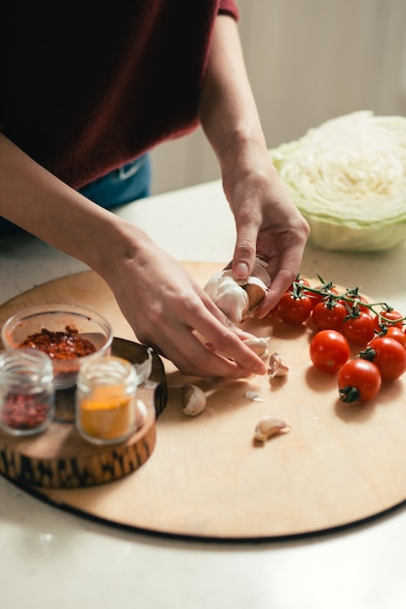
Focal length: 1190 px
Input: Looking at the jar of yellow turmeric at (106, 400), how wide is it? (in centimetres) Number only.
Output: 4
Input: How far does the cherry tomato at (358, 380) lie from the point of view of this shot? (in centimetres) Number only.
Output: 87
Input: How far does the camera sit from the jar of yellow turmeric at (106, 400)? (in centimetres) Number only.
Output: 77
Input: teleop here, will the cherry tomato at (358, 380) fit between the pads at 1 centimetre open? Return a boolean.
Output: false
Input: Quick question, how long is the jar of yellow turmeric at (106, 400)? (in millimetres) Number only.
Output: 57
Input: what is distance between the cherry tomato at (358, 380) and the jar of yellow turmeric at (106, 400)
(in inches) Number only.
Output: 8
